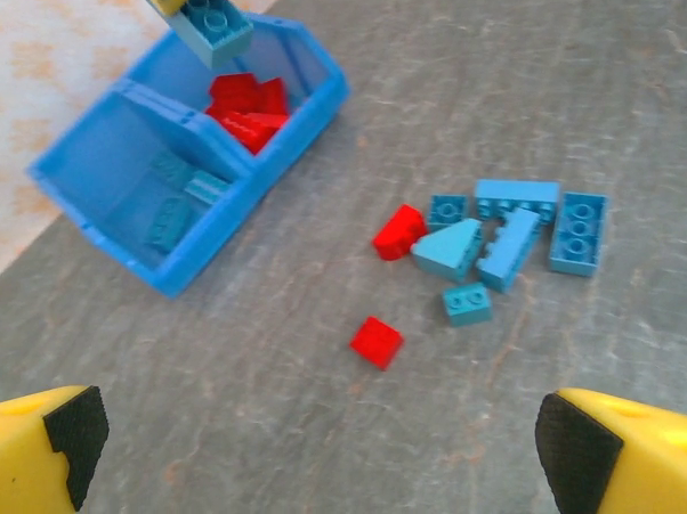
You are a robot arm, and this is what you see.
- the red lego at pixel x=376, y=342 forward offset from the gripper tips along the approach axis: 223 mm
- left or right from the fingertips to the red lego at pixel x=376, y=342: right
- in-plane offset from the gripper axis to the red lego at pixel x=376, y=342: right: 44 mm, down: 160 mm
